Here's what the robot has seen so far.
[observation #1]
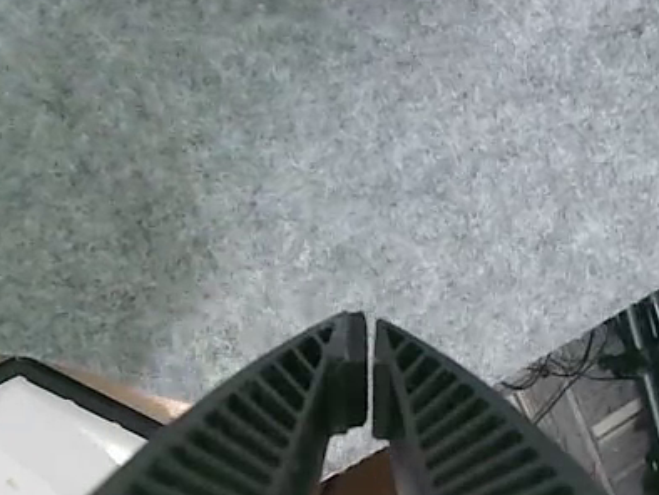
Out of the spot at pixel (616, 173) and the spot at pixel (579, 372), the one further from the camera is the spot at pixel (579, 372).
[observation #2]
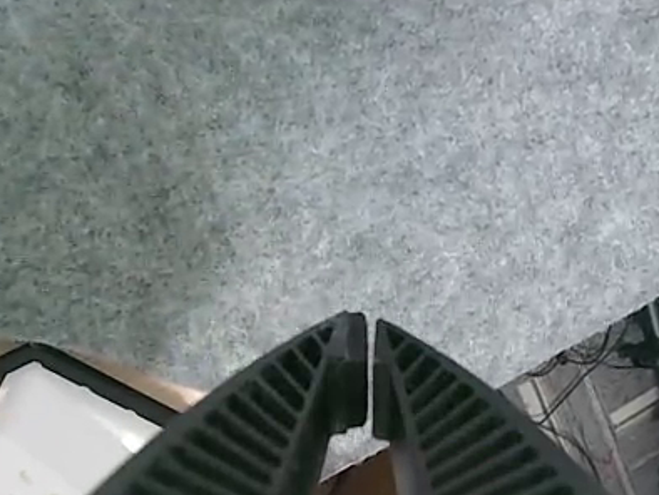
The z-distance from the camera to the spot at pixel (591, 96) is 26 cm.
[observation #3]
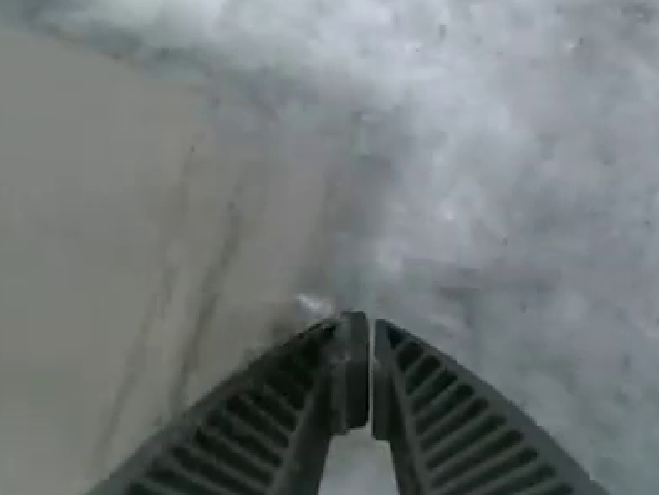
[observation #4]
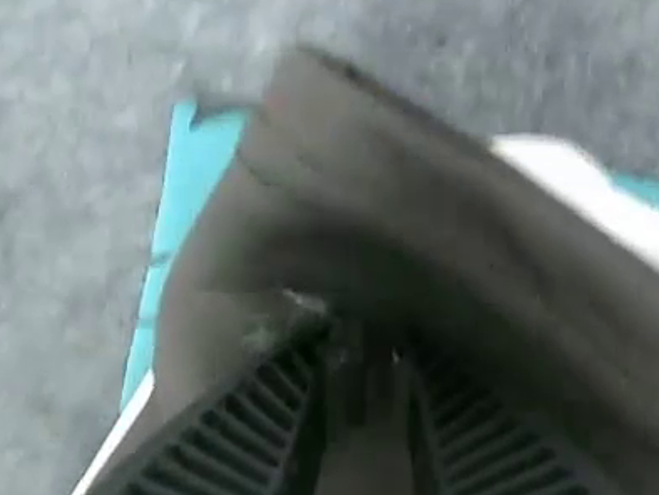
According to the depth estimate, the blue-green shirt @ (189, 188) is 18 cm from the camera.
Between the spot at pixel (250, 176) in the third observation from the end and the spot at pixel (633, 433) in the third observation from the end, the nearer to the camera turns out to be the spot at pixel (250, 176) in the third observation from the end.
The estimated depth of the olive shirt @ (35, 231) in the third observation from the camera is 14 cm.
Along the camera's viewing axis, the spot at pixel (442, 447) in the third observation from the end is 10 cm out.
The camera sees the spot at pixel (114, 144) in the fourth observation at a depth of 20 cm.
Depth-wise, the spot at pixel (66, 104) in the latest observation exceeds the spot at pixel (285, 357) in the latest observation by 8 cm.
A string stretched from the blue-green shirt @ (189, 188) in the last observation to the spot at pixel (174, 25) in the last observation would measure 4 cm.
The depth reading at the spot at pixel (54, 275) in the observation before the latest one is 14 cm.
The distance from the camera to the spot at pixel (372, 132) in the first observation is 25 cm.
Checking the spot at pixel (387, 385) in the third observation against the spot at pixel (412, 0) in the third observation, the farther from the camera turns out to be the spot at pixel (412, 0) in the third observation.
